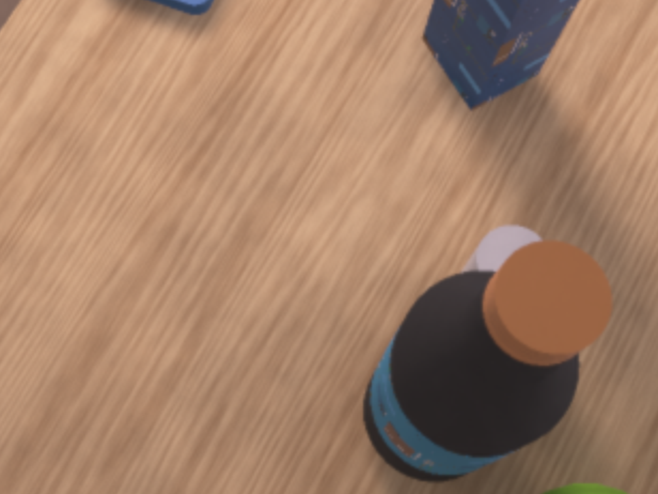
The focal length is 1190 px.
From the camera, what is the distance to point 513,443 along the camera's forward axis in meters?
0.397

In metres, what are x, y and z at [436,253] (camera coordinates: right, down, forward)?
(0.049, 0.003, 0.559)

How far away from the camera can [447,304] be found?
1.259 feet

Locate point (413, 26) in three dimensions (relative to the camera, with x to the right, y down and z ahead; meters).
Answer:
(0.042, -0.108, 0.588)

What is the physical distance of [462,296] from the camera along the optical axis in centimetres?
37.9

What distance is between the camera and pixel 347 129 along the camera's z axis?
0.572 meters

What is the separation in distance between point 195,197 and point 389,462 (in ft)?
0.489

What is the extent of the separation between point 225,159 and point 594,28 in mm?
192

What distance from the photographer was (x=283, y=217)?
1.835 feet

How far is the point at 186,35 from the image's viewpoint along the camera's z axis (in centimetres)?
58.1

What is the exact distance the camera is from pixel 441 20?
21.66 inches

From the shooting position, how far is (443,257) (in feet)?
1.832
